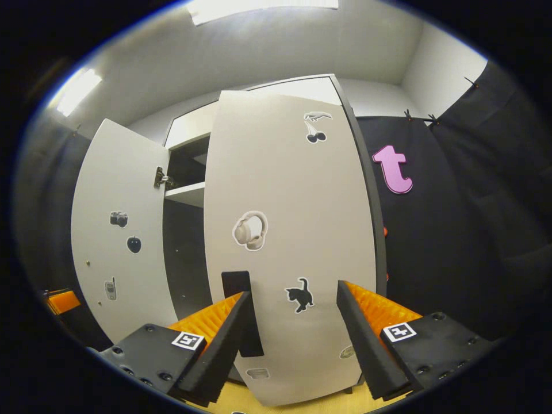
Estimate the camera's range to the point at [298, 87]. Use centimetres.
39.7 centimetres
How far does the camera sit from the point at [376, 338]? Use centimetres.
5.8 centimetres
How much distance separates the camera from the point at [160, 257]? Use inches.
15.8 inches
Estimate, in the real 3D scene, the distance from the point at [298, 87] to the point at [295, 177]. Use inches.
12.9 inches
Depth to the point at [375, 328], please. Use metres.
0.069 metres
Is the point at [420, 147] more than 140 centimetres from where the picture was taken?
no
